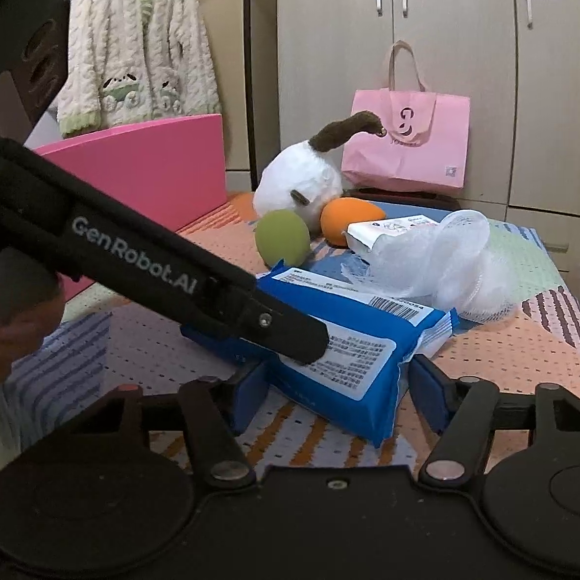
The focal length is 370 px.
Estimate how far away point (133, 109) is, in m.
0.842
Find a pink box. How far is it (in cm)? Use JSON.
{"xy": [164, 169], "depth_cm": 30.3}
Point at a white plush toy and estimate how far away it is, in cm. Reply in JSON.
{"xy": [297, 181], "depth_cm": 28.4}
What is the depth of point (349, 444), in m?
0.129
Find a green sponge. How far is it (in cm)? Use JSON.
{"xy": [281, 231], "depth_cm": 25.3}
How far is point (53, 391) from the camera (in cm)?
13.7
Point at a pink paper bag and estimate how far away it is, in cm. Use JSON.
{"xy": [422, 154], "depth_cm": 84.3}
